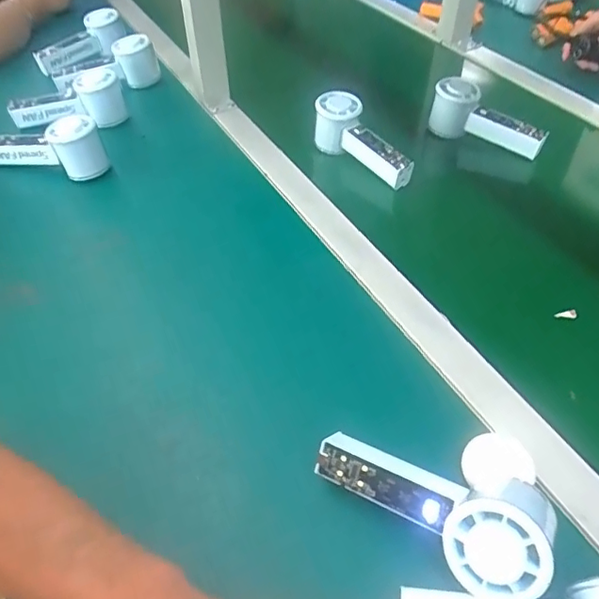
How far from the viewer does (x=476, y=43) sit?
893 millimetres

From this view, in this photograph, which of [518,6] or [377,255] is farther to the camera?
[518,6]

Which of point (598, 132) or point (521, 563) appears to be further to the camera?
point (598, 132)

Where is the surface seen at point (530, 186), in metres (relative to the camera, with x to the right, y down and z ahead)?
(0.388, -0.191, 0.880)

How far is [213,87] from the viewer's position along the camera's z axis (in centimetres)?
78.0

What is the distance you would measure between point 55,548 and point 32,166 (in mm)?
500

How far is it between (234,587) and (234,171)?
16.75 inches

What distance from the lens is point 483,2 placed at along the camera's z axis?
0.914 meters

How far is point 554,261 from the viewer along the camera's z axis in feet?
3.168

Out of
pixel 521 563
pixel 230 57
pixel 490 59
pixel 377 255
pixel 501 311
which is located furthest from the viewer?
pixel 501 311

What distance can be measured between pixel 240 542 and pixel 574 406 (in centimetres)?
90.9

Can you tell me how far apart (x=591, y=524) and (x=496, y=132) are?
0.469 metres

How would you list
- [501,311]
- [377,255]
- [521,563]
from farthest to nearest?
[501,311]
[377,255]
[521,563]

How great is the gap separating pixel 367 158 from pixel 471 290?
42.2 centimetres

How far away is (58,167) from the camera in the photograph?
2.101 ft

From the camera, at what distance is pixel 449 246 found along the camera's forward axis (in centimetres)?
93.2

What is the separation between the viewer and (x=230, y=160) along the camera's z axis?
2.046 feet

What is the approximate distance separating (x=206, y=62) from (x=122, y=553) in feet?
2.154

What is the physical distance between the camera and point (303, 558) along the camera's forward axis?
1.195 feet

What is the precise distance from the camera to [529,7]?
3.025 feet

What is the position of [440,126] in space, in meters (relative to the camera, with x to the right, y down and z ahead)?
(0.185, -0.228, 0.690)

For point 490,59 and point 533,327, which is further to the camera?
point 533,327

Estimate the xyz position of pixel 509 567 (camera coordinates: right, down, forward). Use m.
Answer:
(0.117, 0.149, 0.291)
